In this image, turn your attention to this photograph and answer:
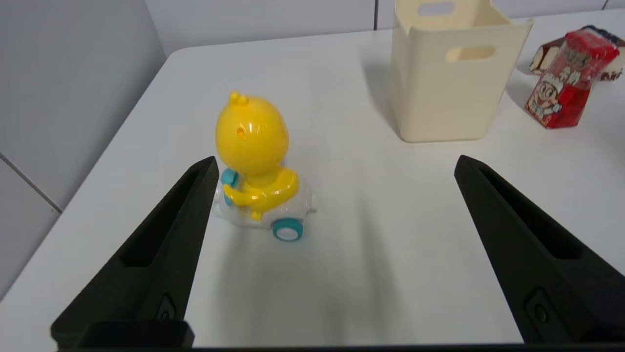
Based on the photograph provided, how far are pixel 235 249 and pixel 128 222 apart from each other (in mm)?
115

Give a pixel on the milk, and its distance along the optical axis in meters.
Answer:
(561, 82), 0.318 meters

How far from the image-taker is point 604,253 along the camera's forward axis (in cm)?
23.9

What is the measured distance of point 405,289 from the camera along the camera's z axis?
0.23 metres

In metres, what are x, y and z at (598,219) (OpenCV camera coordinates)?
(0.235, 0.033, 0.260)

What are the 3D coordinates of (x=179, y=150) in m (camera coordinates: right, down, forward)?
(-0.162, -0.035, 0.368)

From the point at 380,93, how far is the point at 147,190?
30.5 centimetres

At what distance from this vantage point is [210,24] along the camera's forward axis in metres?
0.56

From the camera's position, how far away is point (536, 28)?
20.67 inches

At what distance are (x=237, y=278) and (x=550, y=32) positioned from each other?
0.61m

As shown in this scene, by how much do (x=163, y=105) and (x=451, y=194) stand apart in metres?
0.39

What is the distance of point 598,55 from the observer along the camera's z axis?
0.28 metres

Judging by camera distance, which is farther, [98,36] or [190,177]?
[98,36]

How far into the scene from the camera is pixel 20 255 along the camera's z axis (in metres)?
0.28

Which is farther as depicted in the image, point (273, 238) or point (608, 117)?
point (608, 117)

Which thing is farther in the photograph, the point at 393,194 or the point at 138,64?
the point at 138,64

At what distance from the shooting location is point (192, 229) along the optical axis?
9.3cm

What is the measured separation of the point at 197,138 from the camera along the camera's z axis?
1.255 ft
